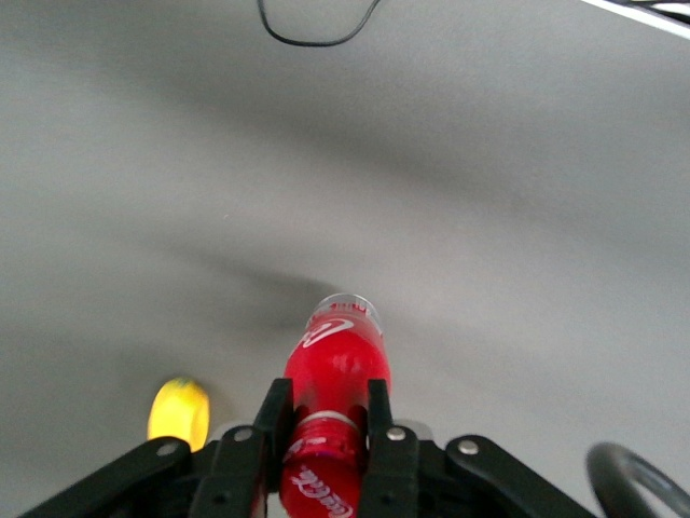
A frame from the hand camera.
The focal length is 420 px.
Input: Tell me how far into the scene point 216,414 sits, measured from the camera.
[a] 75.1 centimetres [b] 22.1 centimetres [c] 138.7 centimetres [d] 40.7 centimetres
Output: d
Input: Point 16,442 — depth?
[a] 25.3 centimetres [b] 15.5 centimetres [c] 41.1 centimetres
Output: c
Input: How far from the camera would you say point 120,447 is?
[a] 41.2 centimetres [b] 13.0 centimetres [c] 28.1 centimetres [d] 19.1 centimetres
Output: a
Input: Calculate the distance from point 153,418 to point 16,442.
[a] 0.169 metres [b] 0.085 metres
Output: a
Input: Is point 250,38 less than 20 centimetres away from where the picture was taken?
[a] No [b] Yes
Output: a
